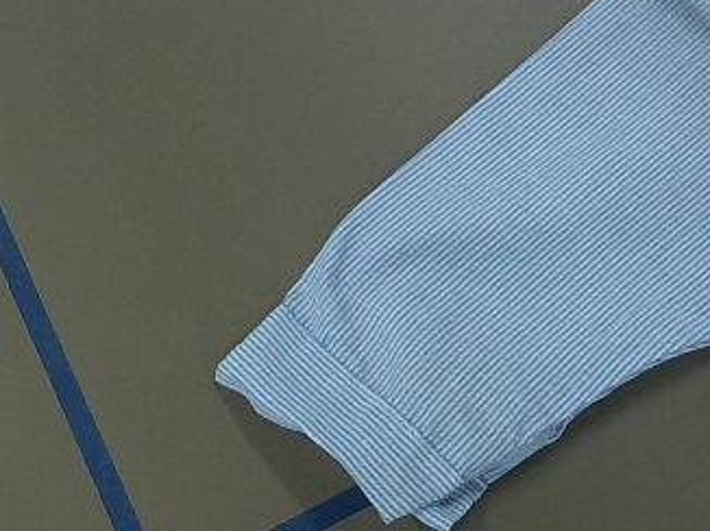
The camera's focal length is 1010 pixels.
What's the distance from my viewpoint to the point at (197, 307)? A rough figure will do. 43 cm
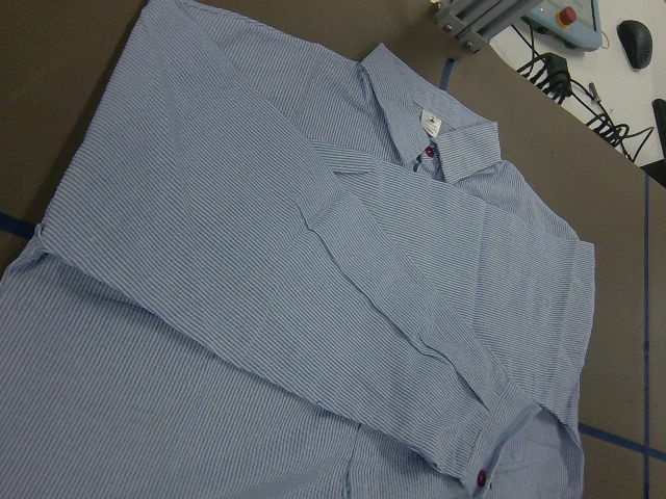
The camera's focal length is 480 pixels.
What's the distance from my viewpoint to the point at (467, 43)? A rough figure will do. 56 cm
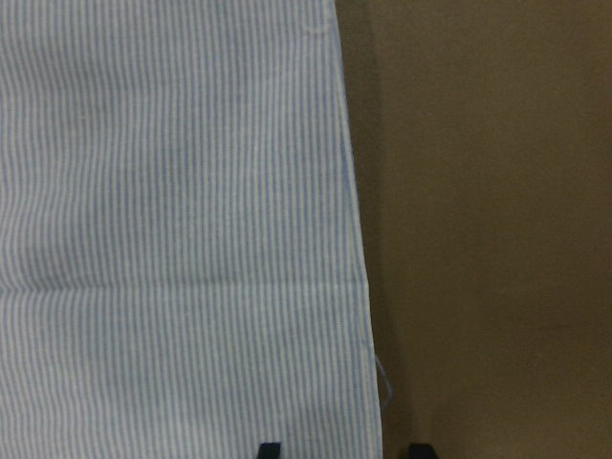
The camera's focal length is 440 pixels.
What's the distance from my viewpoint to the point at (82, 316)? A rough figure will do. 15 cm
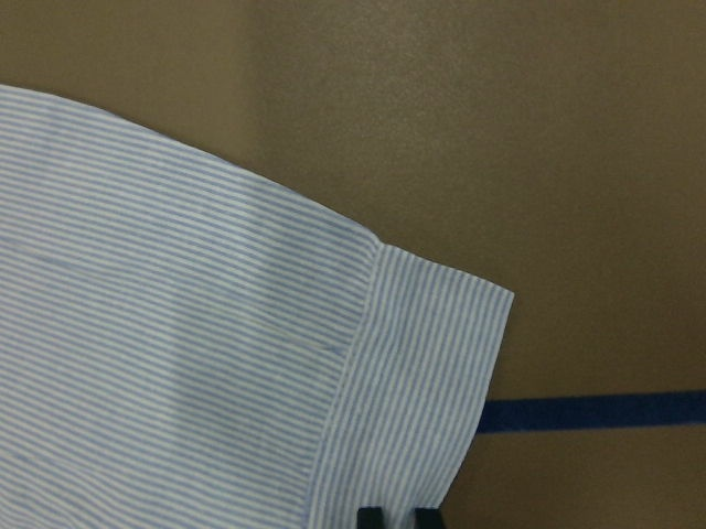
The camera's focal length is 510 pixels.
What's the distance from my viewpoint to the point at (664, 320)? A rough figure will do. 15 cm
